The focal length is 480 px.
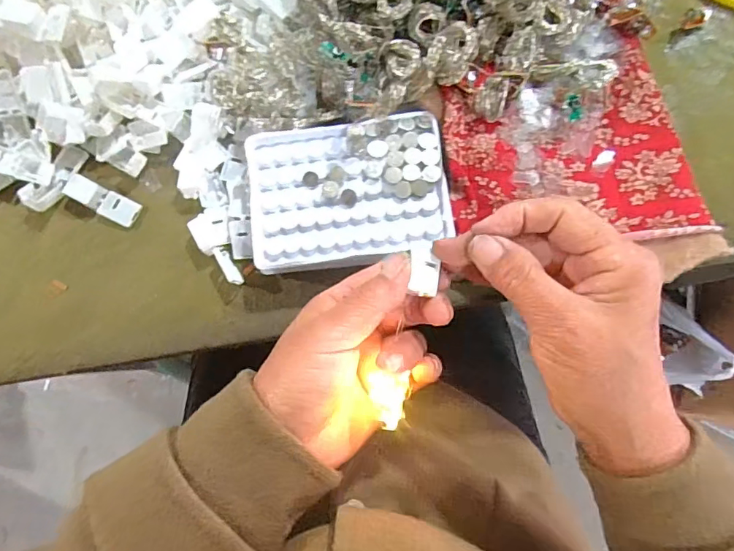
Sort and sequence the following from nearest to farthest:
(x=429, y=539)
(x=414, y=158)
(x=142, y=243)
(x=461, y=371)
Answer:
1. (x=429, y=539)
2. (x=414, y=158)
3. (x=142, y=243)
4. (x=461, y=371)

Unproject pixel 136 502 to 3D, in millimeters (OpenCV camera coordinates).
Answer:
(-108, 106, 220)

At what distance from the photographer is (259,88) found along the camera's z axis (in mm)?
323

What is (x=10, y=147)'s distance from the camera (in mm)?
337

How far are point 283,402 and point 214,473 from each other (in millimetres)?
46

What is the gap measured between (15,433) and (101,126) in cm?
97.8

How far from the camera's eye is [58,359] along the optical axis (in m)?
0.332

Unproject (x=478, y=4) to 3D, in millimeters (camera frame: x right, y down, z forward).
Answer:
(72, -177, 318)

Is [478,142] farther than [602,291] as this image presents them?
Yes

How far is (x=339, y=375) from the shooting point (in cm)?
23.6

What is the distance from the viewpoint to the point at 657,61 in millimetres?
362

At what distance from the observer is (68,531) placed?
228 millimetres

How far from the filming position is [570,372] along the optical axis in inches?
8.75

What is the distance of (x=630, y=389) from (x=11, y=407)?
3.923ft

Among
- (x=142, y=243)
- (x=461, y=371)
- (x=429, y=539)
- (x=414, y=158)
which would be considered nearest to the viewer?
(x=429, y=539)

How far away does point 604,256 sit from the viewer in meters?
0.224

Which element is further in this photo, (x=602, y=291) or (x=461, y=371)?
(x=461, y=371)

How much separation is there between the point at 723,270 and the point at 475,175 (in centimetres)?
77.2

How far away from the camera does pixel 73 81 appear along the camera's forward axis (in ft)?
1.075

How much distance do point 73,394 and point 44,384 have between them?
0.199 feet

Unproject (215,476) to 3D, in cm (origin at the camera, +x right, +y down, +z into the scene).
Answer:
(-7.2, 9.4, 22.3)

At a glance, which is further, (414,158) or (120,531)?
(414,158)
